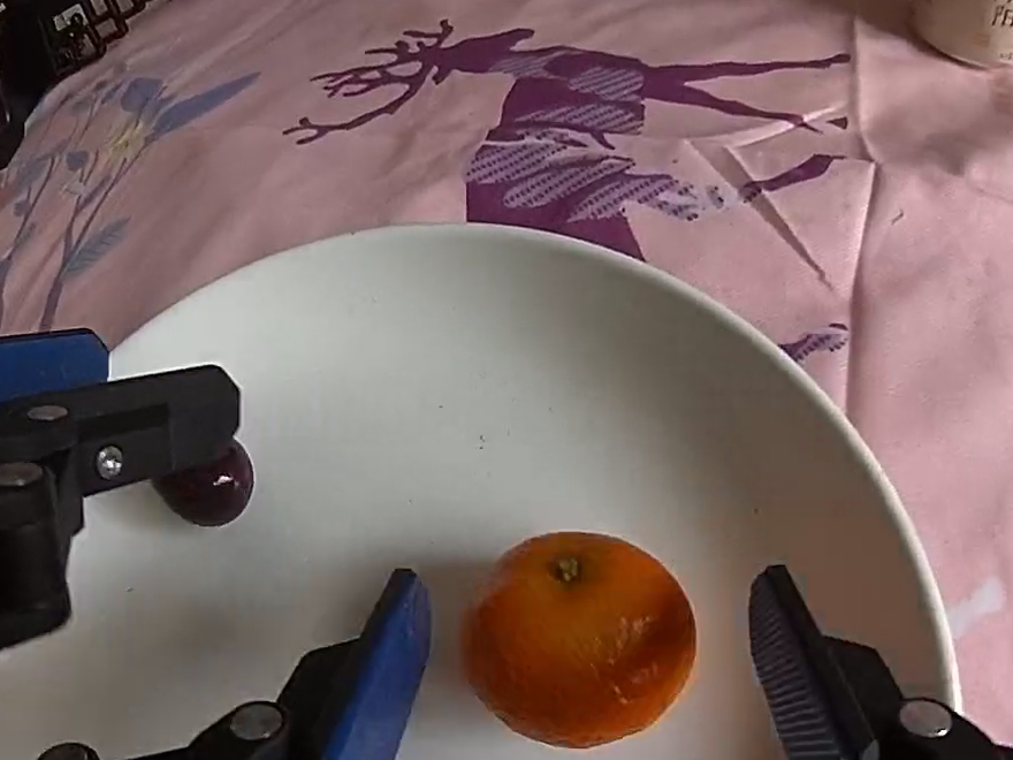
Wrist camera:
[INFO] distance camera to the plum (m): 0.161
[INFO] the orange mandarin grasp width (m): 0.043
[INFO] the plum at (214,488) to the orange mandarin at (579,640) straight line (m): 0.104
